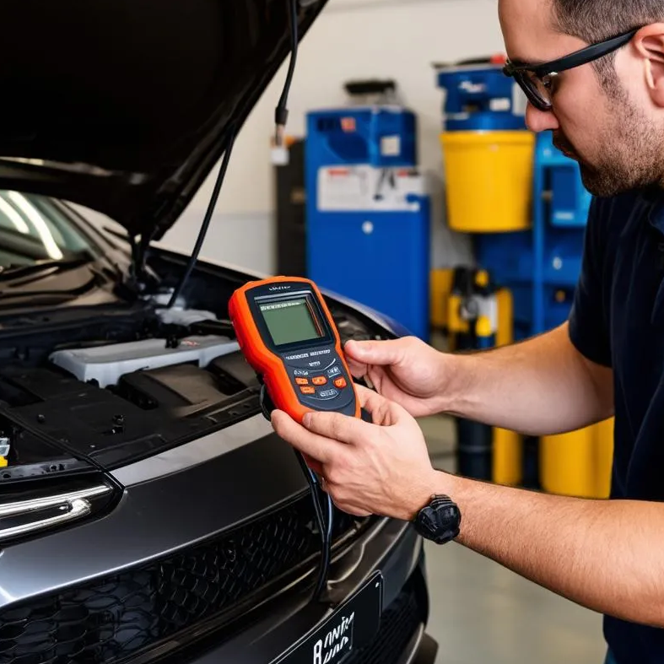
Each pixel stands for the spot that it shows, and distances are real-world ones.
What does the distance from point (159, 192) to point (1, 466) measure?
105cm

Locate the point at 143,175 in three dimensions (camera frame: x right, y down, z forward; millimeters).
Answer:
(-440, -363, 2173)

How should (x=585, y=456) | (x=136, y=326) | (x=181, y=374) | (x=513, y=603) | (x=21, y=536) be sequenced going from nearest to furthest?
(x=21, y=536), (x=181, y=374), (x=136, y=326), (x=513, y=603), (x=585, y=456)

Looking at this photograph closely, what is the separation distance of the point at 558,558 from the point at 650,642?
316 millimetres

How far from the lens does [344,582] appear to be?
1.57m

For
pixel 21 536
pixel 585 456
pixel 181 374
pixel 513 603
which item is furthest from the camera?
pixel 585 456

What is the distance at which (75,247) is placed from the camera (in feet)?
7.90

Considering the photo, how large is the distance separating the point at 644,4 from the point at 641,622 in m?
0.74

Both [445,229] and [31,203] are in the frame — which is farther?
[445,229]

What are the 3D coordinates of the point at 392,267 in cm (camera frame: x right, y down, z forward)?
(31, -34, 485)

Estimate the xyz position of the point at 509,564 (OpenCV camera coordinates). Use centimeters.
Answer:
(22, 29, 118)

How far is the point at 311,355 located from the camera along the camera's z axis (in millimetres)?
1339

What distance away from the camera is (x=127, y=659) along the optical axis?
128cm

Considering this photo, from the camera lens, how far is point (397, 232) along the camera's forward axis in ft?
15.8

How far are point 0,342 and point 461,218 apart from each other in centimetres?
262

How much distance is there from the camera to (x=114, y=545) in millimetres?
1233

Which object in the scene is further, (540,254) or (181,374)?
(540,254)

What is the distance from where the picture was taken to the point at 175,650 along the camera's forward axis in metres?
1.31

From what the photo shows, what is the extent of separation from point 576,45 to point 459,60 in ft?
14.6

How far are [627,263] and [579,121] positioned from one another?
0.97ft

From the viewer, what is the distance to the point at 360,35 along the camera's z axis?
5770 mm

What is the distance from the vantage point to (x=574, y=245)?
389cm

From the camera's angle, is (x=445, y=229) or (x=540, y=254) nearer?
(x=540, y=254)
